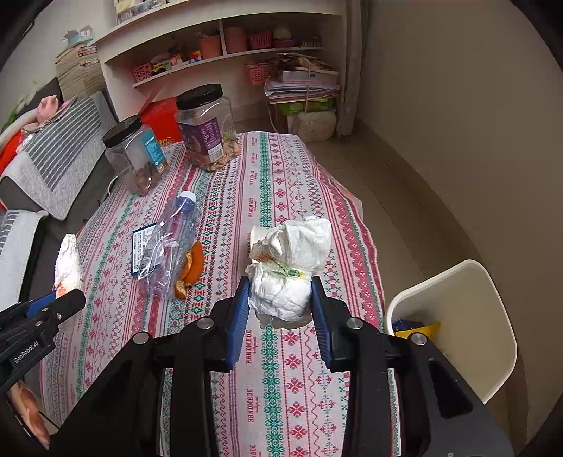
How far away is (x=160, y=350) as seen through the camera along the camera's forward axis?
62 millimetres

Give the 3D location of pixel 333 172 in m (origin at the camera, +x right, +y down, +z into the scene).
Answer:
(0.207, -0.231, 0.833)

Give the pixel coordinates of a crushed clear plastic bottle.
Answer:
[169, 242]

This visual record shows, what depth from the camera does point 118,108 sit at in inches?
24.35

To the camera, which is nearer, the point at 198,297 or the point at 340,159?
the point at 198,297

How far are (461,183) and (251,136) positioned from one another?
632 millimetres

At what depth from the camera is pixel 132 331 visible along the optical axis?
9.10 inches

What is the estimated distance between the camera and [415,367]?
0.163 feet

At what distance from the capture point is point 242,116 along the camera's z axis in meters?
1.19

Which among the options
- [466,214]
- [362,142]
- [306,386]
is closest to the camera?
[306,386]

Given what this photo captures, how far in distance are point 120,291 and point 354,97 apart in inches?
41.65

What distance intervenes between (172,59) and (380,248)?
3.957ft

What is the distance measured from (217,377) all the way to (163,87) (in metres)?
1.32

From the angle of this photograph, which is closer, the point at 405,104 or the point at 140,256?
the point at 140,256

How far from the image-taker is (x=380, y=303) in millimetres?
248

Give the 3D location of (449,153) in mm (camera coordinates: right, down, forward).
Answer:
(527, -239, 498)

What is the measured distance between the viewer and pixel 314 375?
197mm

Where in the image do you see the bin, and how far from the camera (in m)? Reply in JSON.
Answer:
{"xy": [454, 327], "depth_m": 0.305}

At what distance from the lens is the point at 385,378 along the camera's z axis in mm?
48
